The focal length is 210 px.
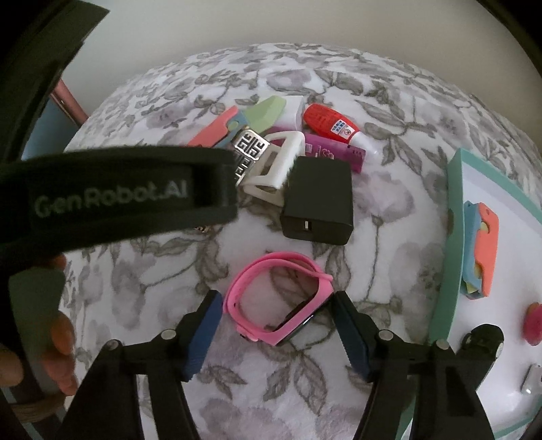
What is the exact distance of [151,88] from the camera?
0.313m

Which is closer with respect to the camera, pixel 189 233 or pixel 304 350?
pixel 304 350

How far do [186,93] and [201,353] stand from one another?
353mm

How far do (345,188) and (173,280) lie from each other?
0.137 meters

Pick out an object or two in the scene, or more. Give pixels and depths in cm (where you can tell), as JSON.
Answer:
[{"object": "pink watch", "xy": [291, 260], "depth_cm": 12.7}, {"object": "red glue bottle", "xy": [328, 127], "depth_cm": 15.4}, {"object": "bracelet", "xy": [252, 150]}, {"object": "purple tube", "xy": [332, 152], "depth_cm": 14.6}, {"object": "black charger", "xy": [318, 202], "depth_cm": 11.6}, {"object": "teal-rimmed tray", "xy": [446, 270], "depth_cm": 10.5}]

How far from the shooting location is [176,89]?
0.895 ft

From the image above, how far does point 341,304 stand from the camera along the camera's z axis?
0.101 metres

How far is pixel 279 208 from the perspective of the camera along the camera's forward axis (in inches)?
5.94

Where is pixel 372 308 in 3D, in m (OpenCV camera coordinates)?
(0.062, 0.044, 0.117)

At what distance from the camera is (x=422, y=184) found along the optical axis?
13.9 cm

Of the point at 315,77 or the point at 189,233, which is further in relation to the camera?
the point at 315,77

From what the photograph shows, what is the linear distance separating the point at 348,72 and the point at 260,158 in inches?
8.74

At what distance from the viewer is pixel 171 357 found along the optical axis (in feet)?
0.207

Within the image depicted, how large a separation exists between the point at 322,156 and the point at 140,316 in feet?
0.646

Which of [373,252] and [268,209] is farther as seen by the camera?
[268,209]

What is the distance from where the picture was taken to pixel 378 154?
0.154m

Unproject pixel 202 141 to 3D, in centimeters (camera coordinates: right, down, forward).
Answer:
(-6.3, -8.4, 15.8)

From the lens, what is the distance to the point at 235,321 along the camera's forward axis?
11.6 centimetres
